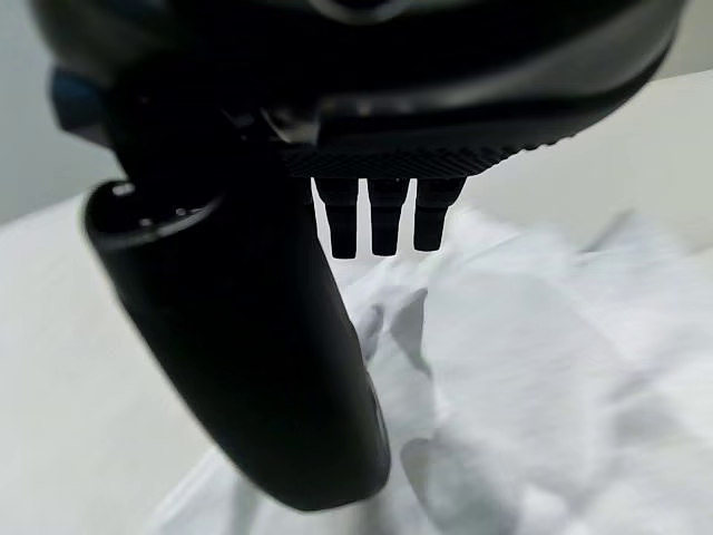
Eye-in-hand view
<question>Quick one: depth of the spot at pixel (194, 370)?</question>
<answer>around 6.4 cm</answer>
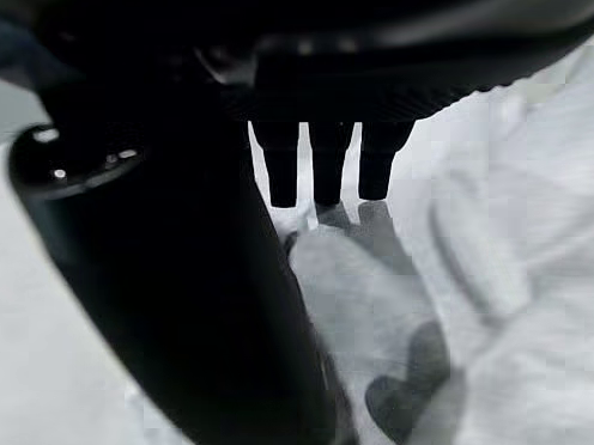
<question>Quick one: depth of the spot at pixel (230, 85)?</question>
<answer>around 6.2 cm</answer>
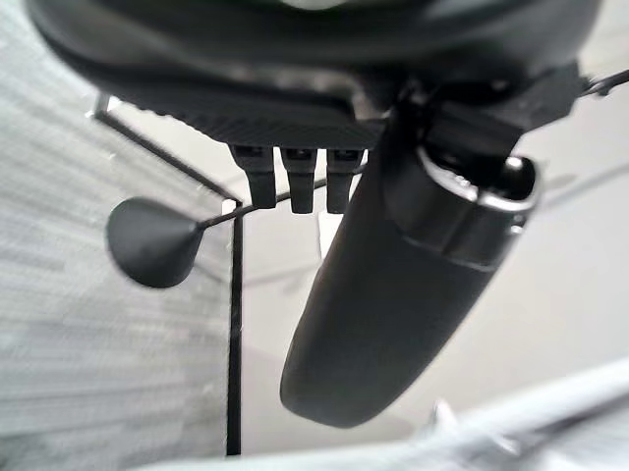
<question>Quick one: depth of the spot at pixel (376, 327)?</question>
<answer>around 8.2 cm</answer>
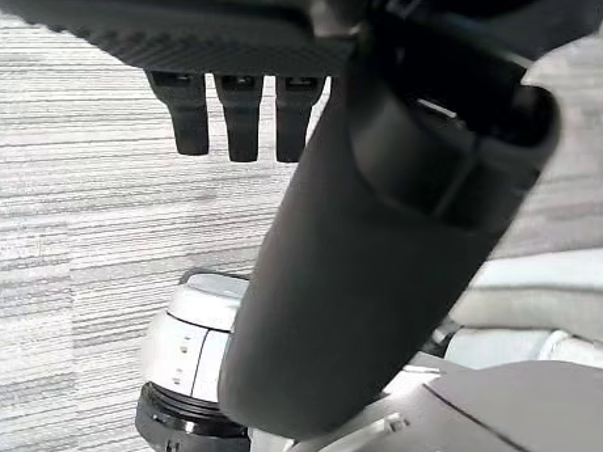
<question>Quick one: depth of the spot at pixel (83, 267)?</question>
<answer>around 55.8 cm</answer>
